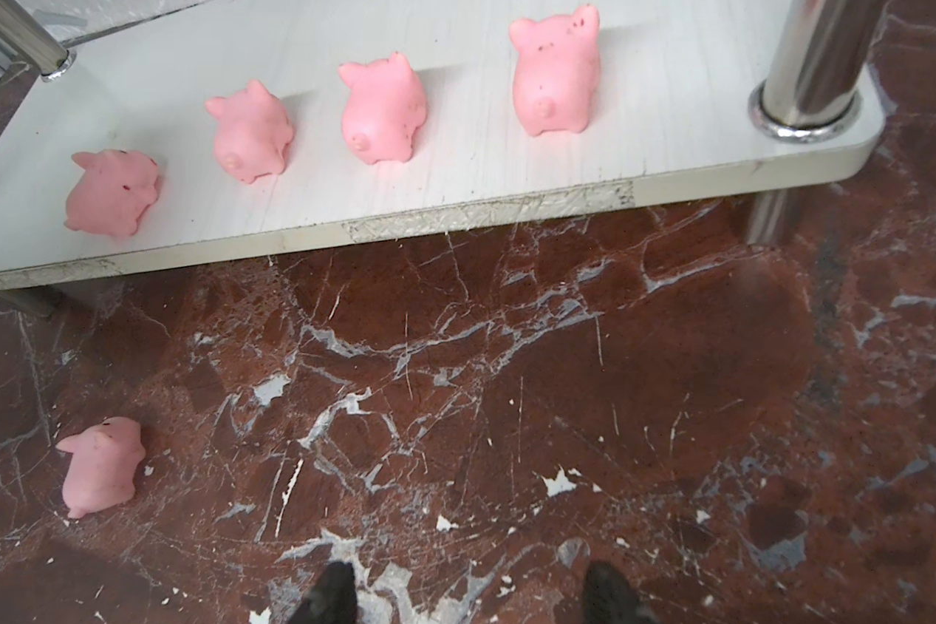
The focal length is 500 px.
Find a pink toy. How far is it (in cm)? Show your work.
Pixel: (557, 69)
Opposite edges: (516, 73), (599, 68)
Apparent size = sqrt((599 - 516)^2 + (73 - 68)^2) = 83 px
Physical size: about 3.0 cm
Depth = focal length * physical size / apparent size = 500 * 3.0 / 83 = 18.1 cm
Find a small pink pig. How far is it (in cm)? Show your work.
Pixel: (252, 137)
Opposite edges: (214, 148), (288, 117)
Apparent size = sqrt((288 - 214)^2 + (148 - 117)^2) = 80 px
Physical size: about 3.5 cm
Depth = focal length * physical size / apparent size = 500 * 3.5 / 80 = 21.9 cm
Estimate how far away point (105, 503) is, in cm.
25.2
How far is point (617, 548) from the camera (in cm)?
18.4
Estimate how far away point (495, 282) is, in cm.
25.2
